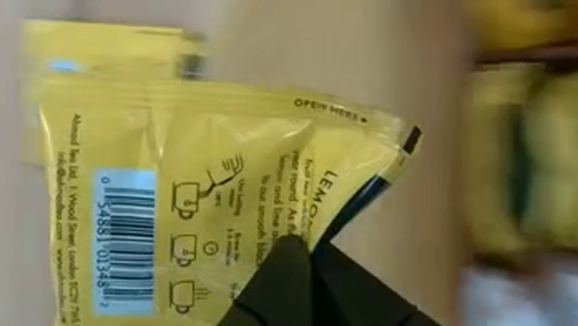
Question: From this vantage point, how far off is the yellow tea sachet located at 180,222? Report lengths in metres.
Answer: 0.102 m

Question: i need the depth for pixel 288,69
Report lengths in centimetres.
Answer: 24.4 cm

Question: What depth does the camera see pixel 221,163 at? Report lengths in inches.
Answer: 3.9 in

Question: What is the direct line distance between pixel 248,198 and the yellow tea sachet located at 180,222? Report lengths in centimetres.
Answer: 1.4 cm

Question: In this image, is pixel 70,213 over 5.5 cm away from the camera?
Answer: Yes

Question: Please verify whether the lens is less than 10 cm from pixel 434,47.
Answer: No

